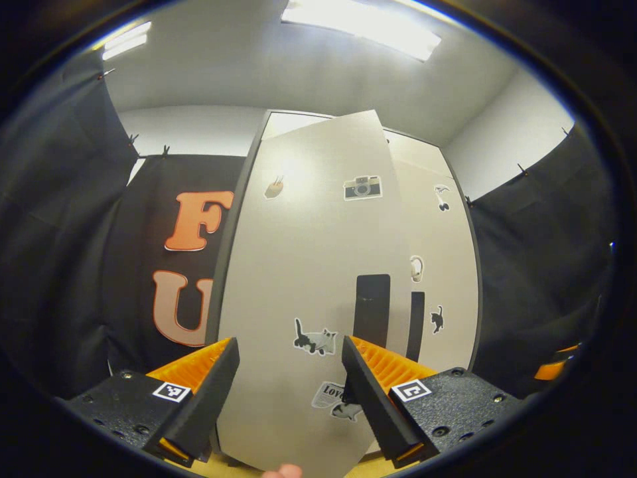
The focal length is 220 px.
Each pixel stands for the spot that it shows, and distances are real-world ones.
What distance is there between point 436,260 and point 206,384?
1.310 ft

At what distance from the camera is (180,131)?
1031mm

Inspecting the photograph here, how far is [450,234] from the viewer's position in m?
0.386

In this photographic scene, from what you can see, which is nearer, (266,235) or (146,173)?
(266,235)

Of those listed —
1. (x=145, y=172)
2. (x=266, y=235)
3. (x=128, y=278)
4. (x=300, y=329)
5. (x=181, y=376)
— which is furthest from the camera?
(x=145, y=172)

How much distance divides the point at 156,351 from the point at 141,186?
86.1cm

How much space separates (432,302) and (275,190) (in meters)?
0.348

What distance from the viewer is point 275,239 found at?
0.294 metres

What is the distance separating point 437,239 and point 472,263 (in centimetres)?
11.7

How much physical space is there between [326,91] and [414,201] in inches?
64.88

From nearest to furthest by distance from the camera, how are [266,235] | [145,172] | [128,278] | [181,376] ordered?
[181,376] < [266,235] < [128,278] < [145,172]

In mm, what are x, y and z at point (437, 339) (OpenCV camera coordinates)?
(220, 199, 296)

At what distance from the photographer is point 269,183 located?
0.343m

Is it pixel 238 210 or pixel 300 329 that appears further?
pixel 238 210

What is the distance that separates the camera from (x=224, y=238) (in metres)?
0.305

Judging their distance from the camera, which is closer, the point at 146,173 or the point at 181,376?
the point at 181,376

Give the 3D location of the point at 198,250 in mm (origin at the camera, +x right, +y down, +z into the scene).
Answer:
(-452, 50, 713)

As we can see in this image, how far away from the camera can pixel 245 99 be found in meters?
1.426

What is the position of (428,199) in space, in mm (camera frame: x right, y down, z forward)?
(241, -96, 411)

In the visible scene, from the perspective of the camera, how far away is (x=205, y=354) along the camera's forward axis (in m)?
0.100

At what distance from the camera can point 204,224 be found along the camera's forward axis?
2.477 feet

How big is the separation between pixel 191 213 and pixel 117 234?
1.195ft

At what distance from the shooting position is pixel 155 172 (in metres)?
0.799
